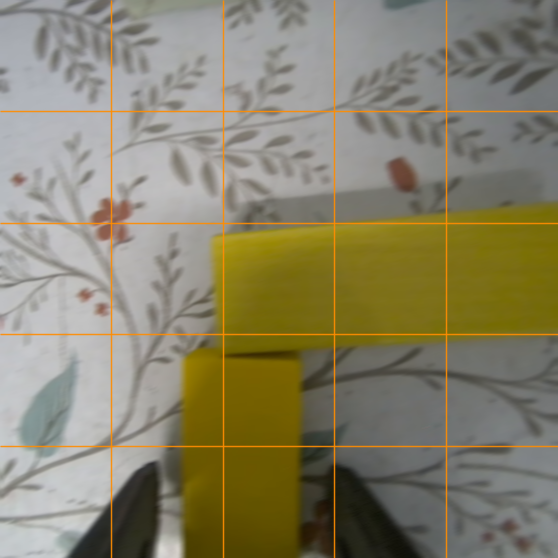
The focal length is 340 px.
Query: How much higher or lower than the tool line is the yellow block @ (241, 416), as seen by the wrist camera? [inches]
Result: Up by 0.9 inches
